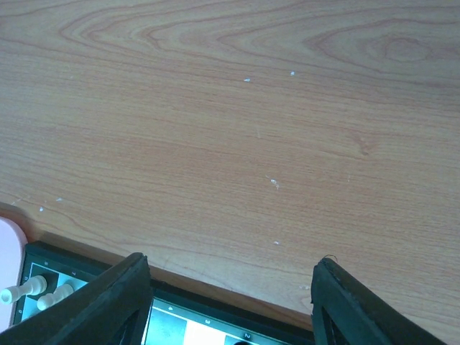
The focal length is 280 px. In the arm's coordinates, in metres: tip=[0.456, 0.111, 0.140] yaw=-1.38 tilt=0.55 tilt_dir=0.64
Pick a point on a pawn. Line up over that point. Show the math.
Pawn: pixel (48, 300)
Where the gripper would land: (276, 222)
Error right in the image ≈ -0.179 m
Error up in the image ≈ -0.064 m
Image right, in the arm's axes = (cos(yaw), sin(yaw)) = (cos(-1.38), sin(-1.38)) = (0.190, -0.982)
Image up, in the arm's axes = (-sin(yaw), cos(yaw)) = (0.982, 0.190)
Move = error right · image right + error up · image up = -0.179 · (0.190, -0.982) + (-0.064) · (0.982, 0.190) = (-0.097, 0.164) m
Target = tip + move = (0.456, 0.111) + (-0.097, 0.164) = (0.359, 0.275) m
Length of the move = √((-0.097)² + 0.164²) = 0.191 m
Lined up before the move (within 0.02 m)? 0.191 ≥ 0.02, so no
